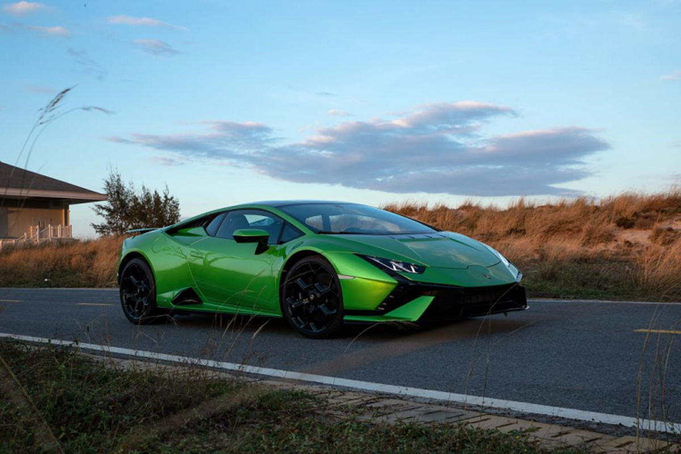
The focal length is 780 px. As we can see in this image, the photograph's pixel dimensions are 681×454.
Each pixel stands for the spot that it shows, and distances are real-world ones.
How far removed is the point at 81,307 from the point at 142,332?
11.7 feet

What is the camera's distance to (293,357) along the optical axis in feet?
20.7

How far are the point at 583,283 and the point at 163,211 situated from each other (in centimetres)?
3008

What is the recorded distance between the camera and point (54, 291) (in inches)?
585

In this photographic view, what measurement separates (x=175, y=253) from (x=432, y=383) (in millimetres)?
4273

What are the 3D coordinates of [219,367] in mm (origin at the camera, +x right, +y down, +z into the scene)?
(-755, 879, 4891)

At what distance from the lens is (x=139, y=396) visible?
158 inches

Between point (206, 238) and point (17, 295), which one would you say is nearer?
point (206, 238)

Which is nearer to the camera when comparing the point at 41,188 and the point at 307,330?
the point at 307,330

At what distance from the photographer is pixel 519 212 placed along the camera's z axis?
22719 mm

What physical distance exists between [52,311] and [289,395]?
7.30 meters

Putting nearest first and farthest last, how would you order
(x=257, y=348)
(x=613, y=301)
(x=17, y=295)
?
(x=257, y=348) < (x=613, y=301) < (x=17, y=295)

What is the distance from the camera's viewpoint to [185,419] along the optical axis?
370 cm

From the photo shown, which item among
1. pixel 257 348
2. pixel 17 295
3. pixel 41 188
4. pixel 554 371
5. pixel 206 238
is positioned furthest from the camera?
pixel 41 188

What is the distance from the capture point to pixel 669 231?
1964 cm

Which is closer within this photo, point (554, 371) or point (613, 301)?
point (554, 371)

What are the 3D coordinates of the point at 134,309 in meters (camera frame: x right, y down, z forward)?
(-2.36, 0.94, 8.95)

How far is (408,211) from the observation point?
25.0 m

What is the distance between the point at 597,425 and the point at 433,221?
19.5 metres

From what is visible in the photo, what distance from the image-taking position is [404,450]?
3154mm

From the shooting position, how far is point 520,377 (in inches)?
210

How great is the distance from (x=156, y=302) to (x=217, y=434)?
5.35m

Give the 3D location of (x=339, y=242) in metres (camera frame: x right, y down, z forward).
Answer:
(-0.01, 0.14, 7.13)
